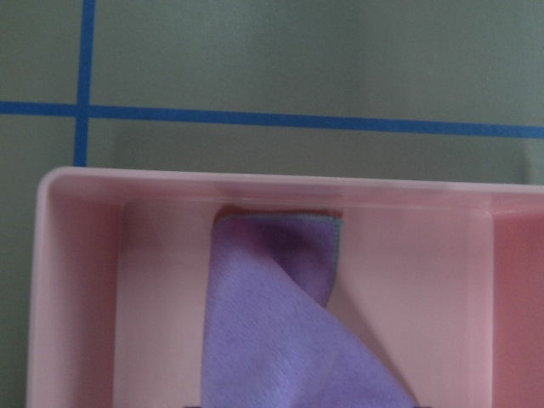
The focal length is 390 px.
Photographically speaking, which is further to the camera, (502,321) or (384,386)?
(502,321)

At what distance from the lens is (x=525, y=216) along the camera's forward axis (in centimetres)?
29.0

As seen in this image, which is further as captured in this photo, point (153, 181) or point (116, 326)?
point (116, 326)

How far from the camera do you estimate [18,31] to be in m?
0.314

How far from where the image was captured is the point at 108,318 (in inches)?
11.65

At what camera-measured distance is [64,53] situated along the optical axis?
315mm

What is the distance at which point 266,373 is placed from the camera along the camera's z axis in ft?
0.800

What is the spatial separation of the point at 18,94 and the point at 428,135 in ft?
1.100

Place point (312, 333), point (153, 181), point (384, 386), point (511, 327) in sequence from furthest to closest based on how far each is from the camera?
1. point (511, 327)
2. point (384, 386)
3. point (312, 333)
4. point (153, 181)

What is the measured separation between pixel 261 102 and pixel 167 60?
83 millimetres

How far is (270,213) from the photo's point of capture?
31.5cm

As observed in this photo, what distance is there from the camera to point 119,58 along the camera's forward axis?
0.317 m

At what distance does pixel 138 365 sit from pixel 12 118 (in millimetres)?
220

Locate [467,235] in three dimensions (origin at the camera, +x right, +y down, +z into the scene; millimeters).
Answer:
(159, 27, 323)

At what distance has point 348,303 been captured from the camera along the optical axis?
0.317 metres

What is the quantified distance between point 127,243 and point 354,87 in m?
0.224

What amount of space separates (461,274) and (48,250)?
0.300 m

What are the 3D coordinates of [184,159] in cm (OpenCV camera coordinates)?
(-7.2, -3.5, 31.7)

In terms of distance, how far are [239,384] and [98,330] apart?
111 millimetres

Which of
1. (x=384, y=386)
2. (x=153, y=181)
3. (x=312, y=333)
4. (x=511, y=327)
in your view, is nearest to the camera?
(x=153, y=181)

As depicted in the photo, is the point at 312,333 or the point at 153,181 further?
the point at 312,333

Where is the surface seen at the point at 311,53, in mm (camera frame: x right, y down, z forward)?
(32, -123, 325)

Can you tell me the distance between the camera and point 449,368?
318mm
